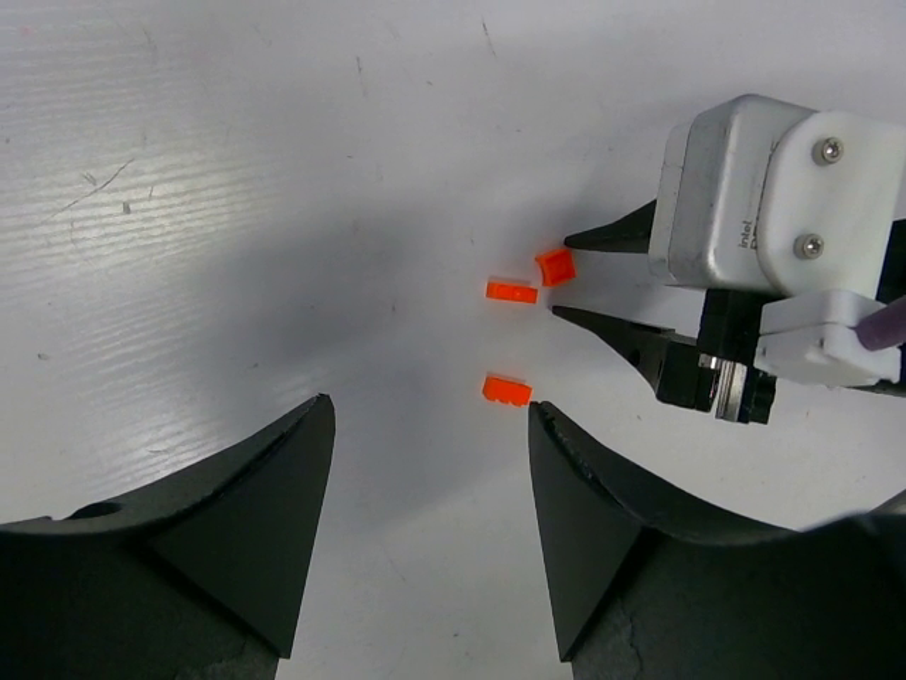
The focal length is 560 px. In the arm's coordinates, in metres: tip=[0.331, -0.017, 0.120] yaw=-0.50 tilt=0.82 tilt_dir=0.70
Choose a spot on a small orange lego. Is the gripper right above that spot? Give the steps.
Small orange lego: pixel (504, 390)
Where the gripper would land: (350, 350)
Gap right in the picture ~ 0.078 m
Gap up in the picture ~ -0.024 m
Picture right, in the arm's axes = (cos(yaw), sin(yaw)) = (cos(-0.50), sin(-0.50)) = (0.878, -0.479)
Picture up, in the arm's axes = (-sin(yaw), cos(yaw)) = (0.479, 0.878)
Move = gap right * picture right + gap up * picture up = 0.078 * (0.878, -0.479) + (-0.024) * (0.479, 0.878) = (0.057, -0.058) m
Target = tip + move = (0.331, -0.017) + (0.057, -0.058) = (0.388, -0.075) m
Length of the move = sqrt(0.057**2 + (-0.058)**2) = 0.081 m
Lined up (within 0.02 m)? 0.081 >= 0.02, so no
